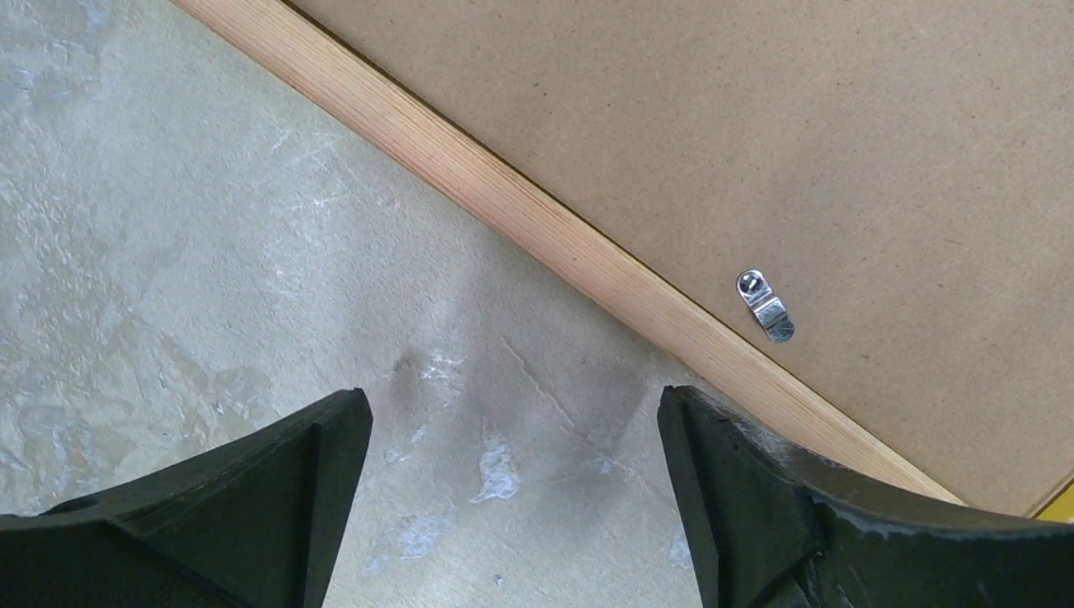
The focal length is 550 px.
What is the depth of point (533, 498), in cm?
17.6
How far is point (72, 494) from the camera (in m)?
0.176
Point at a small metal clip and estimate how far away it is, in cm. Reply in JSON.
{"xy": [766, 304], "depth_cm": 14.9}
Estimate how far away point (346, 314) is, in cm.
16.1
